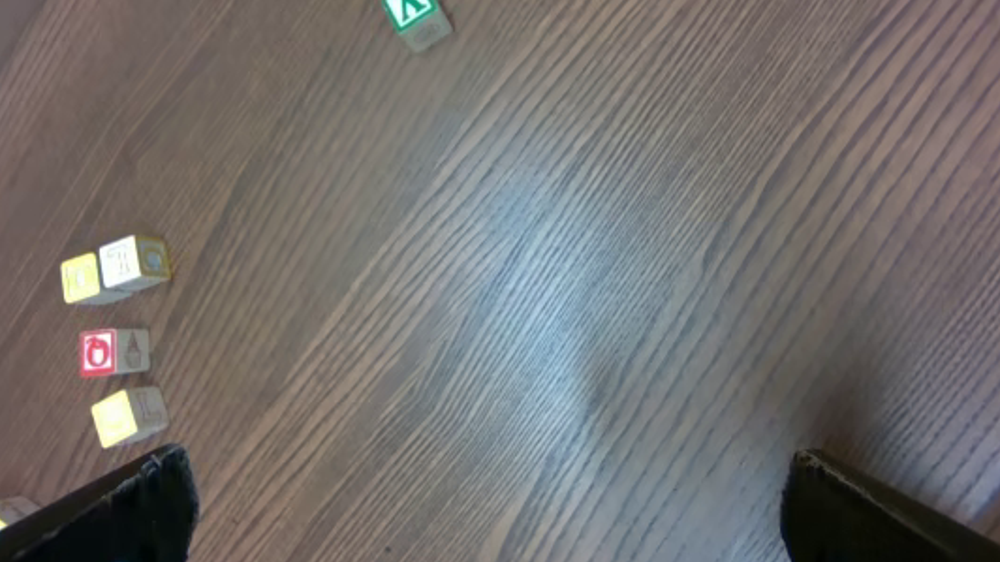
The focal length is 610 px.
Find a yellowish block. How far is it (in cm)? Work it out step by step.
Location: (128, 412)
Opposite edges: (122, 390), (138, 440)
Size in pixels = sqrt((138 - 122)^2 + (440 - 390)^2) = 52 px
Real size: about 3.5 cm
Distance from the camera = focal length * real size / size in pixels = 610 * 3.5 / 52 = 41.1 cm
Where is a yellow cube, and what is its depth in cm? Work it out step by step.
Location: (79, 269)
Opposite edges: (90, 252), (97, 303)
Size in pixels = sqrt((97 - 90)^2 + (303 - 252)^2) = 51 px
Real size: about 3.5 cm
Distance from the camera = focal length * real size / size in pixels = 610 * 3.5 / 51 = 41.9 cm
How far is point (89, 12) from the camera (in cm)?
48.7
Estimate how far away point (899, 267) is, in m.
0.321
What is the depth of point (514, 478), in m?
0.360
